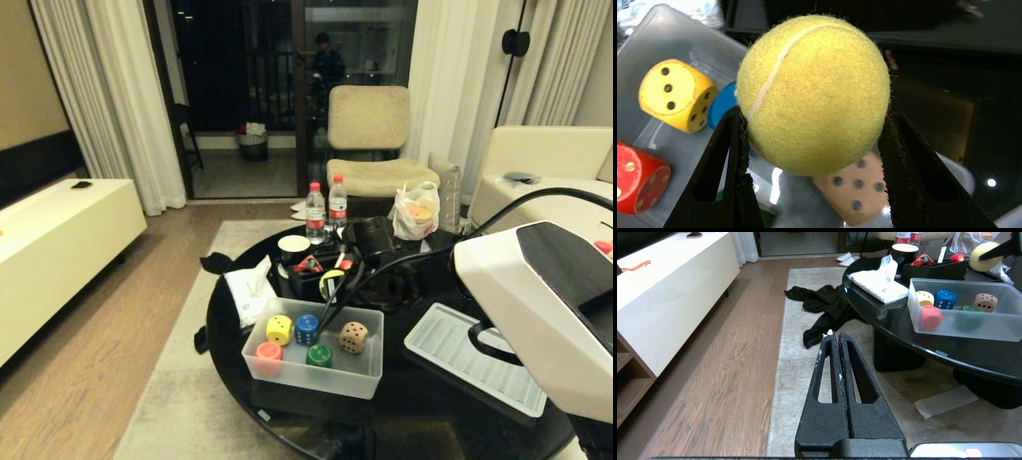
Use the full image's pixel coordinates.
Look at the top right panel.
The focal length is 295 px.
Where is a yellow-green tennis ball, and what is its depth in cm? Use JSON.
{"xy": [812, 95], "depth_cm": 9.0}
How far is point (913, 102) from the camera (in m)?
0.280
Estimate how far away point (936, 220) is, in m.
0.067
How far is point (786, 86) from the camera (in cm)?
9.1
